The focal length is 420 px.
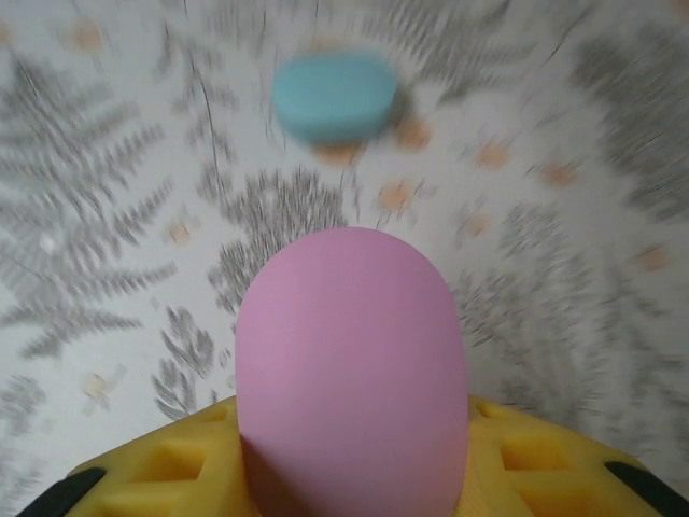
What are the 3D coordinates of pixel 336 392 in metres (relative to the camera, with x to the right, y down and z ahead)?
(-0.002, 0.021, 0.067)

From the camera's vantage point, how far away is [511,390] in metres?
0.186

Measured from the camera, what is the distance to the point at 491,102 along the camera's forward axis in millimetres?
230

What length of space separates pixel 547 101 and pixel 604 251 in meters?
0.089

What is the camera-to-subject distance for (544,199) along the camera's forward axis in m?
0.215

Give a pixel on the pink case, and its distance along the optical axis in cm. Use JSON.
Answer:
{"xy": [349, 365], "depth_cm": 6.7}

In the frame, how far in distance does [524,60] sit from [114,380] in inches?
10.52

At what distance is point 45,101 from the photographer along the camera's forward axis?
0.210 meters

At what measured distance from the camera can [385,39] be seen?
23.7cm

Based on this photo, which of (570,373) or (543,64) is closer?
(570,373)

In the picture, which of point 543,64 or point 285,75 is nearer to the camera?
point 285,75

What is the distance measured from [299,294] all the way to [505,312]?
0.151 m

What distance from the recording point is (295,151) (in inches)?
8.36

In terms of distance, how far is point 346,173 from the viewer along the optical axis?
211 mm

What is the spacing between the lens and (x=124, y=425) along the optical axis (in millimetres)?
170

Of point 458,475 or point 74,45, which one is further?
point 74,45

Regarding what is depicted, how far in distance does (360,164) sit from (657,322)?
0.536ft

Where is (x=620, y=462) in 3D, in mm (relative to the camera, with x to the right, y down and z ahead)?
(41, 31, 62)
